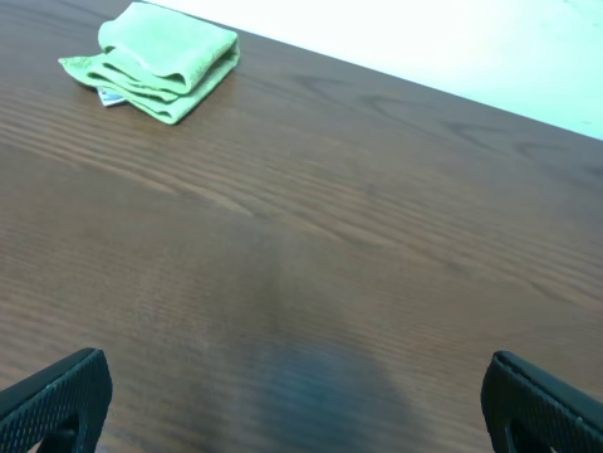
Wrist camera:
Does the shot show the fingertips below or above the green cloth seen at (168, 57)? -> below
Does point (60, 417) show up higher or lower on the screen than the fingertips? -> lower
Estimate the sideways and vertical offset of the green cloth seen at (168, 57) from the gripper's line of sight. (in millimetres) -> 119 millimetres to the left, 48 millimetres up
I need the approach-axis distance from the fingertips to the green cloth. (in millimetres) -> roughly 350 millimetres
